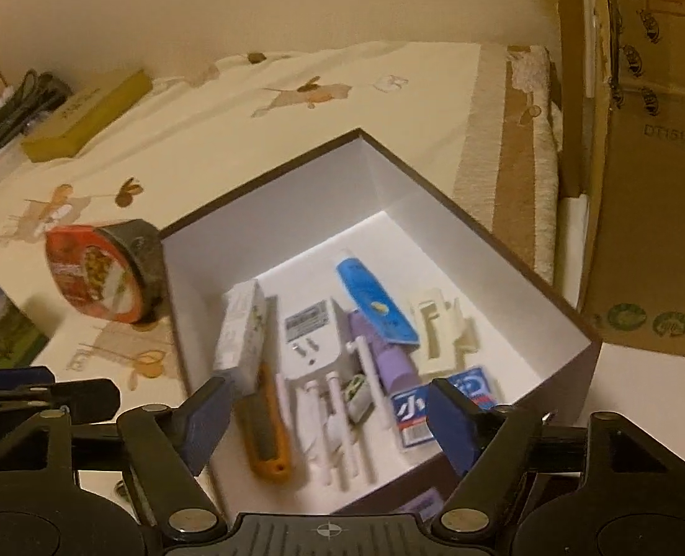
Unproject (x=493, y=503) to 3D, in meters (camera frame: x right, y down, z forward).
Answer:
(0.023, 0.034, 0.062)

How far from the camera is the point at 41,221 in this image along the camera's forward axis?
0.854 metres

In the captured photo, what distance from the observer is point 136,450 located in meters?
0.075

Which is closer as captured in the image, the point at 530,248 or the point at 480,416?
the point at 480,416

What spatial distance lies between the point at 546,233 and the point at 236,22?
952 mm

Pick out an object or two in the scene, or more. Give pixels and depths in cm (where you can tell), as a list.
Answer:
- slim white carton [243, 331]: 41.9 cm
- cream clip [438, 334]: 39.3 cm
- small blue packet [414, 408]
- blue tube [373, 303]: 44.4 cm
- white plug adapter [308, 343]: 40.6 cm
- orange cutter [268, 436]: 36.7 cm

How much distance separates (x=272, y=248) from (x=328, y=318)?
150mm

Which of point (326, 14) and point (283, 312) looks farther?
point (326, 14)

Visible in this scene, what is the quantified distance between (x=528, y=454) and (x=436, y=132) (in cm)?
63.6

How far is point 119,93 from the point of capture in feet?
3.763

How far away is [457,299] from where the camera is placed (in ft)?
1.459

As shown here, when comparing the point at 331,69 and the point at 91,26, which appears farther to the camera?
the point at 91,26

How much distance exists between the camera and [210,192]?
71.4 cm

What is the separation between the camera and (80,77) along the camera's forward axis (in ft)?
4.393

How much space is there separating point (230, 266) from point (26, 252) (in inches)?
22.77

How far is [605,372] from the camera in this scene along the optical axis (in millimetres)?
400

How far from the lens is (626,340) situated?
404 mm

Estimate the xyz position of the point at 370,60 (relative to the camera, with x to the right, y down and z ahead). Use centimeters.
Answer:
(6.1, -45.2, 89.3)
